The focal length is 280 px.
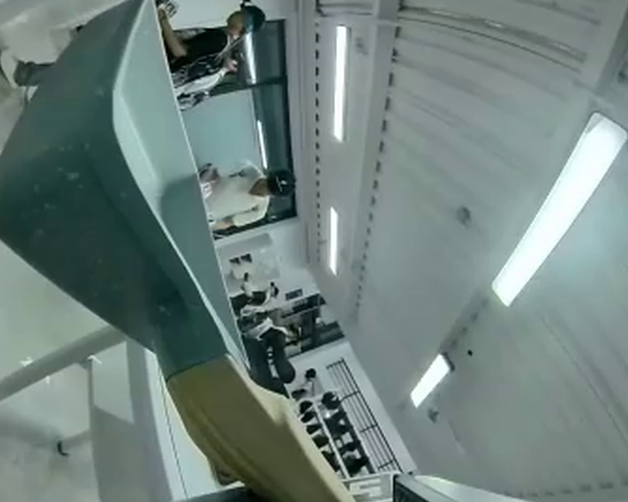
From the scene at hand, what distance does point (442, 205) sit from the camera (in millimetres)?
2638

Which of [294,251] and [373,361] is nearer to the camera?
[373,361]

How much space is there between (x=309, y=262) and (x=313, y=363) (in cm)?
188.7

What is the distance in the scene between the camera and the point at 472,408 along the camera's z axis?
8.655ft

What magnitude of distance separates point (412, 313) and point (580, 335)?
7.388ft

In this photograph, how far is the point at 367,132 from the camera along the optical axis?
3.376 meters

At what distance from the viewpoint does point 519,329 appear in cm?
195.0

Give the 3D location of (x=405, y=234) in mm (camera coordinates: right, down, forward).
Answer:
(1083, -232, 3393)

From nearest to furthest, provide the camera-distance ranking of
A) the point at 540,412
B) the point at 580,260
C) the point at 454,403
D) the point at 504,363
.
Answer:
the point at 580,260, the point at 540,412, the point at 504,363, the point at 454,403

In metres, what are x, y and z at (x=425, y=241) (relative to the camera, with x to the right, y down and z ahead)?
(1.209, -0.140, 3.034)

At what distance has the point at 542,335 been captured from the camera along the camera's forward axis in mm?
1728

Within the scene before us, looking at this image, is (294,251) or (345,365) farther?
(294,251)

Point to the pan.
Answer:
(109, 177)

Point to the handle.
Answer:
(298, 489)

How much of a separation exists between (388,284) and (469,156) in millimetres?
2296

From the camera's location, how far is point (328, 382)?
159.99 inches

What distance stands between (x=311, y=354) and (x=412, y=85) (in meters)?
3.809

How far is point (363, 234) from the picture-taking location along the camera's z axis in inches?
175.14

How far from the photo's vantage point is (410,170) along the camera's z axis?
117.76 inches
